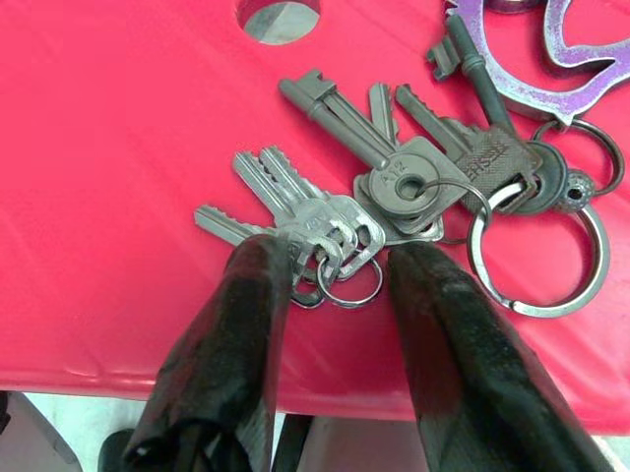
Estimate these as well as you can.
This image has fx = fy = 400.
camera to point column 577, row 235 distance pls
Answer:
102 mm.
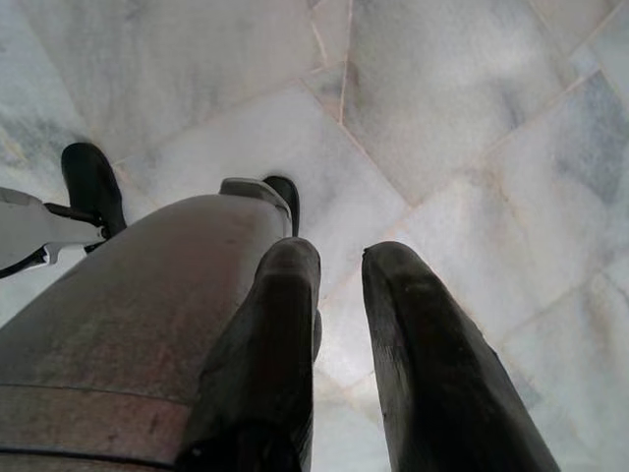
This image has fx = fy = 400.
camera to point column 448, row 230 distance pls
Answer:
627 mm.
